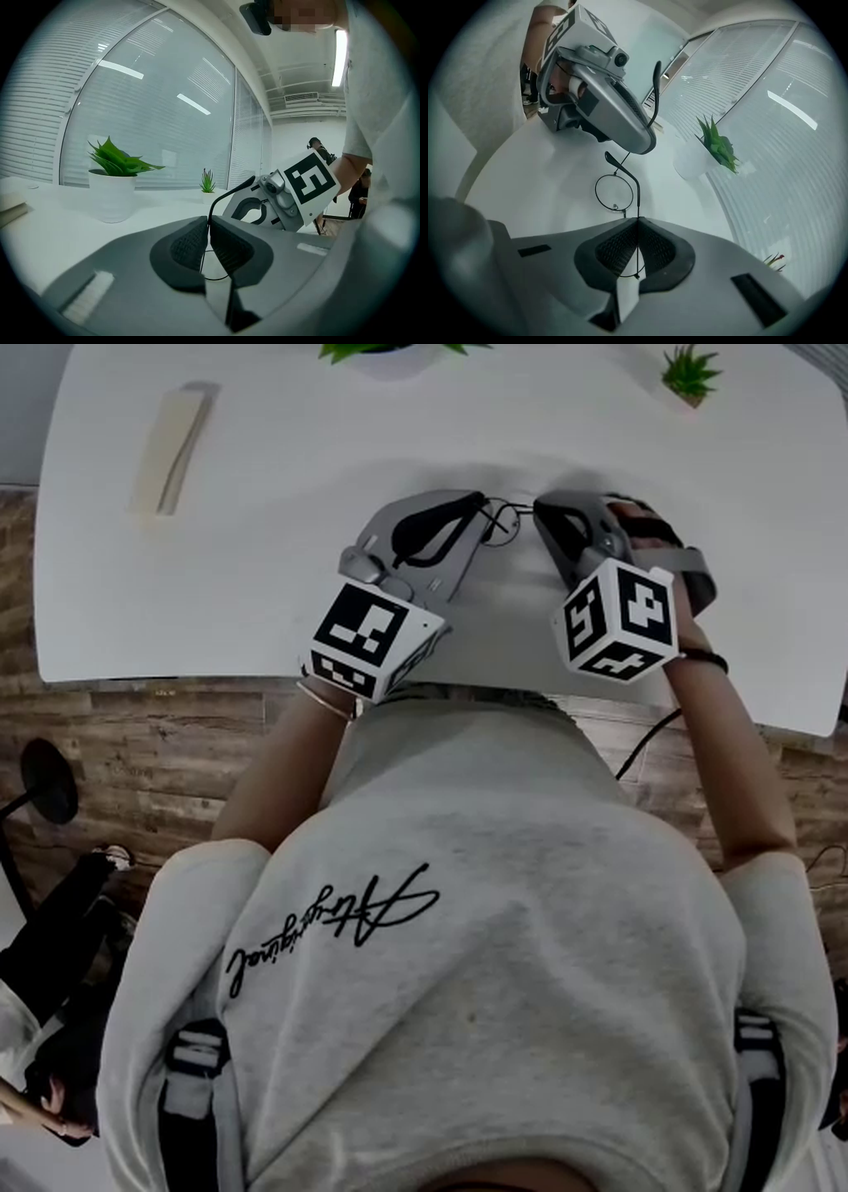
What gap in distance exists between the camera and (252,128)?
1.341 meters

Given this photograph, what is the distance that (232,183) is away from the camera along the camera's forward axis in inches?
39.10

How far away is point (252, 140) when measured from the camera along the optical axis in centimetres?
134.4

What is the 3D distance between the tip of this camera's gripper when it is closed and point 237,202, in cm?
6.7

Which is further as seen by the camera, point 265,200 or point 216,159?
point 216,159

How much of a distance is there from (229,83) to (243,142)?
2.251 ft

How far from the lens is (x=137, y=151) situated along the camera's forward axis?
0.393 meters

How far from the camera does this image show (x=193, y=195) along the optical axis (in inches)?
19.10

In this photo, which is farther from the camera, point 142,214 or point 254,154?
point 254,154

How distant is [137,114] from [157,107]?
11.4 centimetres

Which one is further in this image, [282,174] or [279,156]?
[279,156]

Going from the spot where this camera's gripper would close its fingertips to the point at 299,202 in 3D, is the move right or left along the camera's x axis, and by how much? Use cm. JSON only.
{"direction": "right", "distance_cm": 10.6}

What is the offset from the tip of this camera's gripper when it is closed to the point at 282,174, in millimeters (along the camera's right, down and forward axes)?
(93, -43, 10)

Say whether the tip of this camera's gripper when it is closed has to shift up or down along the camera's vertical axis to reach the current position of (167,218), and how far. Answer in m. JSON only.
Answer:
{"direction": "down", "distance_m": 0.074}

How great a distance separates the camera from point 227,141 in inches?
34.80

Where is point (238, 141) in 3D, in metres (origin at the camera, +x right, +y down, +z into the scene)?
(0.312, -0.285, 1.035)

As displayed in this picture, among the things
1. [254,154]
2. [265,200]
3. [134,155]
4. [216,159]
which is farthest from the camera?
[254,154]

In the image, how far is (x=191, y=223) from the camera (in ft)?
0.283

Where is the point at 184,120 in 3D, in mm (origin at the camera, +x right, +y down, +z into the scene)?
(-155, -284, 554)

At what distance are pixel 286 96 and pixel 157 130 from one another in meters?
3.294

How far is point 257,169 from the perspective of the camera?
1544 mm

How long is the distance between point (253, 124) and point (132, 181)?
1.628m

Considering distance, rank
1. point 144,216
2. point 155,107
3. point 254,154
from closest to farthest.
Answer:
1. point 144,216
2. point 155,107
3. point 254,154

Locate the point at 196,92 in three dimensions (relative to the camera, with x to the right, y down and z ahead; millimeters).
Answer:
(-93, -530, 594)

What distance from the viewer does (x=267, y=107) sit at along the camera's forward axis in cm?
219.3

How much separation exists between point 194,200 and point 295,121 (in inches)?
137.94

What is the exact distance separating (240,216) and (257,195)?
49mm
